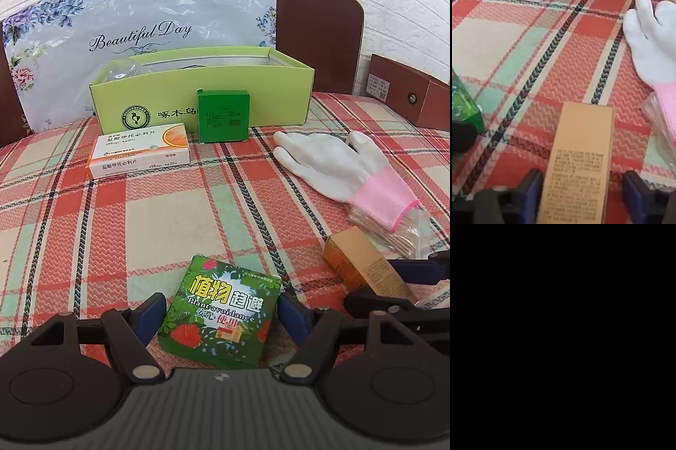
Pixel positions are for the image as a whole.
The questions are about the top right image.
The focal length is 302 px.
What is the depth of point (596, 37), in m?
0.258
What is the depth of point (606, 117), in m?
0.153
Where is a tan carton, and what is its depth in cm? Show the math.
Location: (578, 165)
Opposite edges: (546, 166), (609, 175)
Apparent span = sqrt((609 - 546)^2 + (175 - 166)^2) = 64 px
Real span ≈ 2.8 cm
Distance from the camera = focal length * real span / apparent span = 302 * 2.8 / 64 = 13.2 cm
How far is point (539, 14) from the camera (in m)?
0.285
